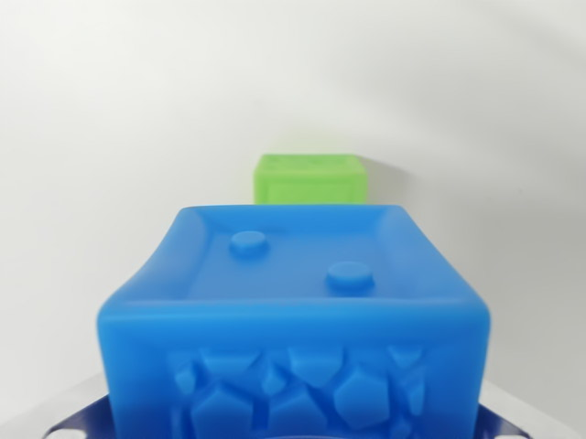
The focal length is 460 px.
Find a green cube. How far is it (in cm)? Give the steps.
Location: (332, 178)
Edges: (255, 179), (366, 179)
Apparent size = 366 − 255 = 111 px
Real size ≈ 5.2 cm
Depth = focal length × real size ÷ apparent size = 460 × 5.2 ÷ 111 = 21.5 cm
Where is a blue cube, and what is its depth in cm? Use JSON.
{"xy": [271, 320], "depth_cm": 6.7}
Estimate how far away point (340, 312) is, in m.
0.07
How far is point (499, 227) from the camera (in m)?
0.28
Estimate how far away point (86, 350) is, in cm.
30.1
